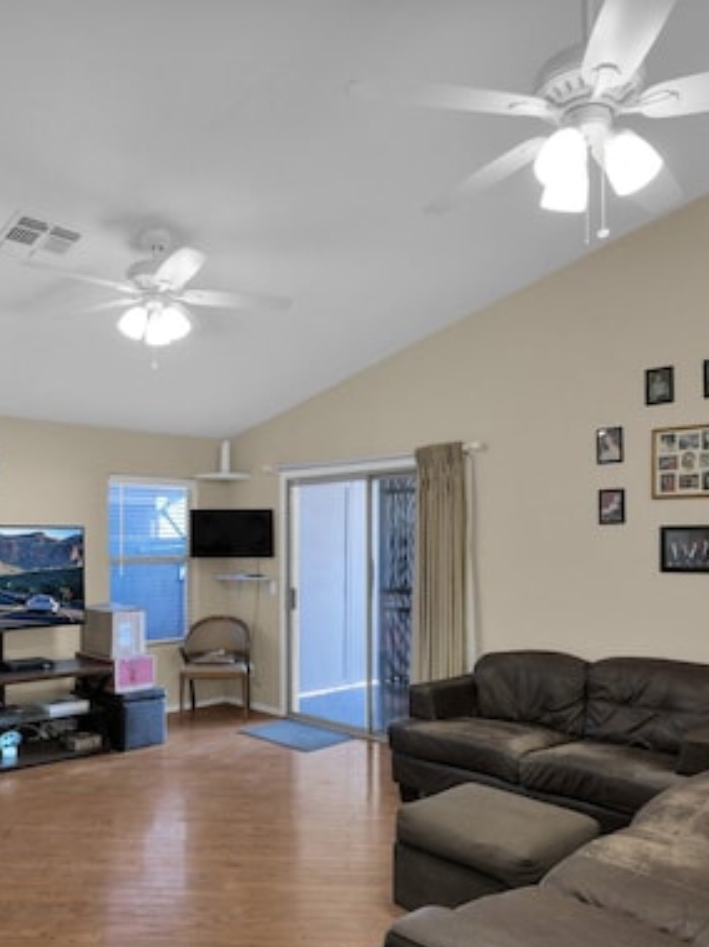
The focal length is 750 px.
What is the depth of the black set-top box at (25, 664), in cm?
523.4
